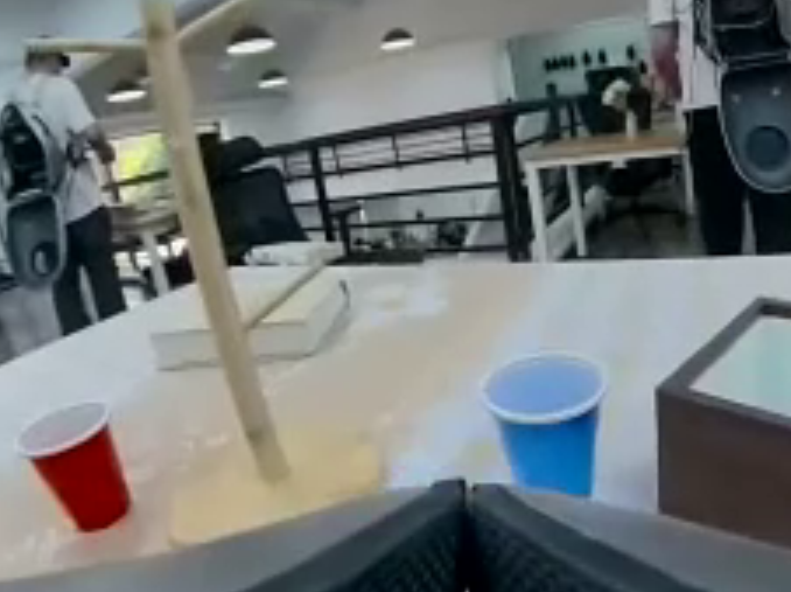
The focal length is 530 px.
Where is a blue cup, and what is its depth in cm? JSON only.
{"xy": [547, 418], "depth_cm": 28.8}
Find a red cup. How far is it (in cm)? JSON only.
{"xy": [78, 464], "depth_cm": 31.5}
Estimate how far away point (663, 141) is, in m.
2.494
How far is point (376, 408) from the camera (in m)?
0.471
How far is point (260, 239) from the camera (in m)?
2.498
